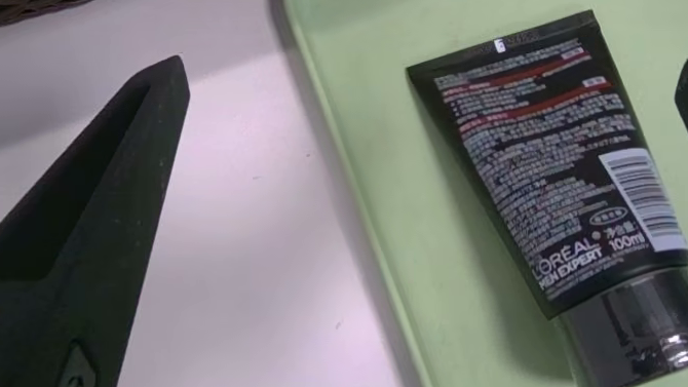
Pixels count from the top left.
Check this for me: is the black squeeze tube near (525, 95) narrower than 8 centimeters? (yes/no)
Yes.
For the black squeeze tube near (525, 95) to end up horizontally centred in the image, which way sideways does it need to move?
Left.
